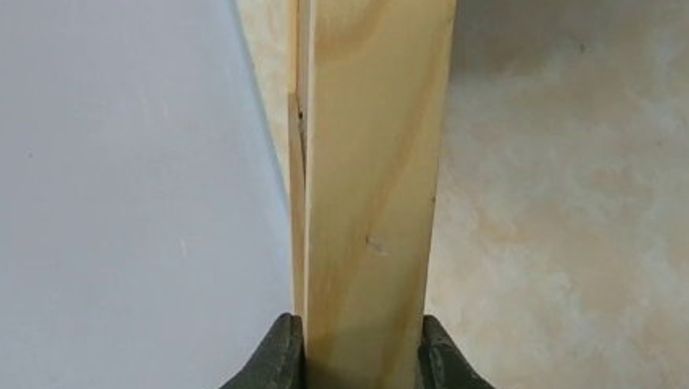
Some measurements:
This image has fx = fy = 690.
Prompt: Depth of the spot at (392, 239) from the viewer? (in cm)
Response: 11.6 centimeters

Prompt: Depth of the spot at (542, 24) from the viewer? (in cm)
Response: 37.4 centimeters

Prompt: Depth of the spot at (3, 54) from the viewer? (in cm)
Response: 51.6 centimeters

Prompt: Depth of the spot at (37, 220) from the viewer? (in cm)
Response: 51.0 centimeters

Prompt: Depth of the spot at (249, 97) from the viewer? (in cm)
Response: 62.2 centimeters

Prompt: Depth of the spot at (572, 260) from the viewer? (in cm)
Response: 38.7 centimeters

